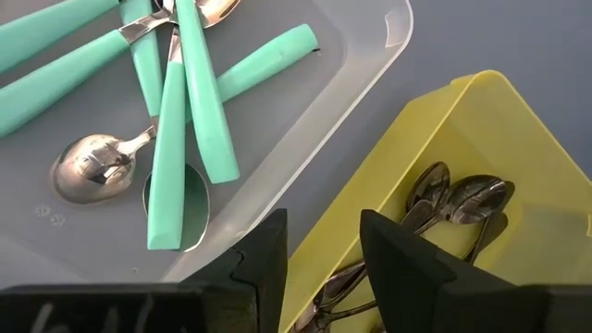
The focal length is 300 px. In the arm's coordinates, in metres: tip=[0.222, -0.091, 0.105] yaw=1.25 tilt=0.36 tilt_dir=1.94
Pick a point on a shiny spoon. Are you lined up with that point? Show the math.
Shiny spoon: at (87, 181)
Going straight down, the gripper lands at: (278, 185)
Gap right in the picture ≈ -0.112 m
Gap up in the picture ≈ 0.004 m
Picture right, in the arm's axes = (cos(yaw), sin(yaw)) = (cos(1.25), sin(1.25)) = (0.315, 0.949)
Picture up, in the arm's axes = (-sin(yaw), cos(yaw)) = (-0.949, 0.315)
Move = gap right × picture right + gap up × picture up = -0.112 × (0.315, 0.949) + 0.004 × (-0.949, 0.315) = (-0.039, -0.105) m
Goal = tip + move = (0.222, -0.091) + (-0.039, -0.105) = (0.183, -0.196) m
Distance to move = √((-0.039)² + (-0.105)²) = 0.112 m
Lined up (within 0.02 m)? 0.112 ≥ 0.02, so no
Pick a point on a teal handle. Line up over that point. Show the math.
Teal handle: at (28, 96)
Going straight down, the gripper lands at: (278, 185)
Gap right in the picture ≈ -0.133 m
Gap up in the picture ≈ 0.053 m
Picture right, in the arm's axes = (cos(yaw), sin(yaw)) = (cos(1.25), sin(1.25)) = (0.315, 0.949)
Picture up, in the arm's axes = (-sin(yaw), cos(yaw)) = (-0.949, 0.315)
Move = gap right × picture right + gap up × picture up = -0.133 × (0.315, 0.949) + 0.053 × (-0.949, 0.315) = (-0.092, -0.110) m
Goal = tip + move = (0.222, -0.091) + (-0.092, -0.110) = (0.130, -0.201) m
Distance to move = √((-0.092)² + (-0.110)²) = 0.143 m
Lined up before moving (within 0.02 m)? 0.143 ≥ 0.02, so no
